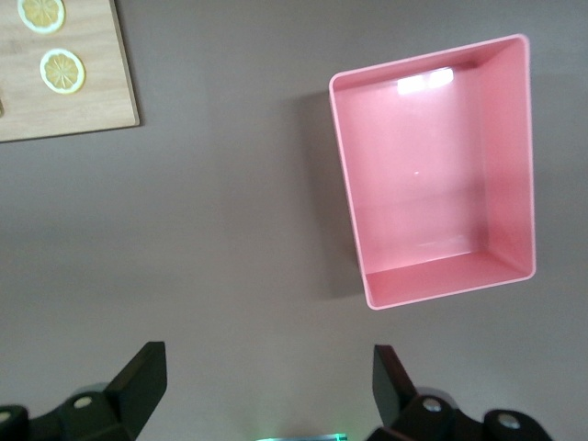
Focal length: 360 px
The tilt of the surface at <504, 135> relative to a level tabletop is 88 degrees.
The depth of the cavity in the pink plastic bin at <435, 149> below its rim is 9.8 centimetres.
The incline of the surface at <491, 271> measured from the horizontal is 87 degrees.
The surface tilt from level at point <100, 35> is 1 degree.
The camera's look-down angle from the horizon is 76 degrees.
